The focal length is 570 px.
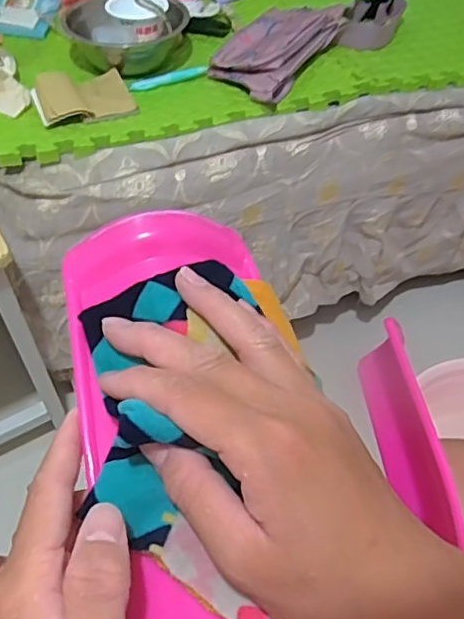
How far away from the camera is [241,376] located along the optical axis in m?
0.216

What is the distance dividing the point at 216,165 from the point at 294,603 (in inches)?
26.31

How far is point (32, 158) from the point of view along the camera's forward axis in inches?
29.31

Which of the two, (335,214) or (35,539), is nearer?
(35,539)

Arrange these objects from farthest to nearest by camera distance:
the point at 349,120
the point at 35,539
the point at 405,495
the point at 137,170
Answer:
the point at 349,120 → the point at 137,170 → the point at 405,495 → the point at 35,539

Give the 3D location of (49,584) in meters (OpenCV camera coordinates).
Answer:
(-0.059, 0.088, 0.179)

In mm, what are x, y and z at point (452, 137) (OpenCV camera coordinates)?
(340, -266, 905)

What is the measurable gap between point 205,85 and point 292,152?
185 mm

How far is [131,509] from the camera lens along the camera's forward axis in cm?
21.8

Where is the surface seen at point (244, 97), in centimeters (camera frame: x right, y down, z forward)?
(1.7, -30.8, 84.0)

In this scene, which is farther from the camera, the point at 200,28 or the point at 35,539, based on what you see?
the point at 200,28

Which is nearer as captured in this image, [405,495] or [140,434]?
[140,434]

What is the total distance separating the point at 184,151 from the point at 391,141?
320 millimetres

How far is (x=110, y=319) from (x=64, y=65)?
81.4 centimetres

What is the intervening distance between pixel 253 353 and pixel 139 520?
0.079 m

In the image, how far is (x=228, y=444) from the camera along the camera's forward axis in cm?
19.2

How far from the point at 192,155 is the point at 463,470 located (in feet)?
1.703

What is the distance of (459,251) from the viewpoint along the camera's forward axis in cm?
113.6

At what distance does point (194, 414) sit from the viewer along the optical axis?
0.201 meters

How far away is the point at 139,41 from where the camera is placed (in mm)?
873

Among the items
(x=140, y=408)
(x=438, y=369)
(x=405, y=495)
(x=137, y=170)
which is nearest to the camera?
(x=140, y=408)

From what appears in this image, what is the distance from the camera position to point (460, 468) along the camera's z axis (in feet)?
1.519

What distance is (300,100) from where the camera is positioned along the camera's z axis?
83.1 centimetres
